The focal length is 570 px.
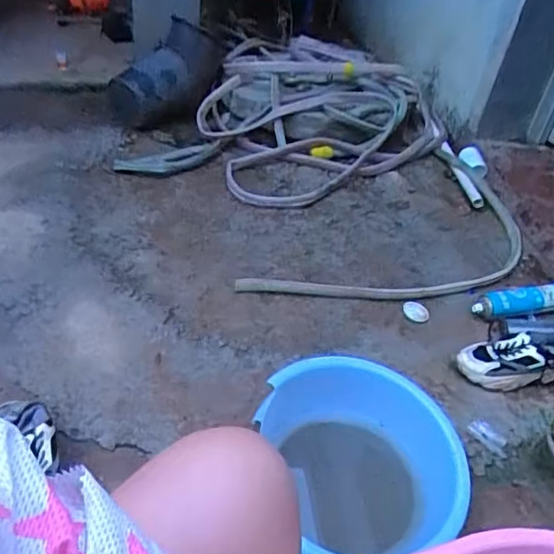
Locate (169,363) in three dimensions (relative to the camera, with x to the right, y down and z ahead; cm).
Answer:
(-21.3, 17.1, 111.9)

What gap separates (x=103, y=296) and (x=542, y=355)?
91.8 cm

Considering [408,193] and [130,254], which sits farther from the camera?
[408,193]

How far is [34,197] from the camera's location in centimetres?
145.6

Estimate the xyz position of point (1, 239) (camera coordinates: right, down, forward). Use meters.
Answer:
(-0.654, -0.089, 1.349)

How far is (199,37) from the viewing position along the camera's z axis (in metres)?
1.505

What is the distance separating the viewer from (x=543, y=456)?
3.425 ft

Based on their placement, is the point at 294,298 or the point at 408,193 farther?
the point at 408,193

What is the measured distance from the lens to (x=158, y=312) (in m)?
1.221

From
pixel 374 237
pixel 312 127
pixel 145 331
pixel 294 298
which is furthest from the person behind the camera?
pixel 312 127

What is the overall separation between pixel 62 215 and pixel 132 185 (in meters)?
0.235

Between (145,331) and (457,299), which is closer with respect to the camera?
(145,331)

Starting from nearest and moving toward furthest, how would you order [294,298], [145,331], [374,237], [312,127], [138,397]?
1. [138,397]
2. [145,331]
3. [294,298]
4. [374,237]
5. [312,127]

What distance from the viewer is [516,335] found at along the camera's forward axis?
1172 millimetres

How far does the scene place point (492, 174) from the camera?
170.1 cm

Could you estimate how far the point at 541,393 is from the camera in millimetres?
1155

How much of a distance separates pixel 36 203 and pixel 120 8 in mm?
789

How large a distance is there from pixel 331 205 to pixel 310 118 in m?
0.259

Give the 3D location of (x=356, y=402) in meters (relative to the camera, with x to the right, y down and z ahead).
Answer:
(0.142, 0.223, 1.006)

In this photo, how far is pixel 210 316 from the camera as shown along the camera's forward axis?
124.5 cm

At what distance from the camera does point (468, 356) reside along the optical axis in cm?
114.5

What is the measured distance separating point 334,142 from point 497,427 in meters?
0.951

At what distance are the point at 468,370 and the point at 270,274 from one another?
19.48 inches
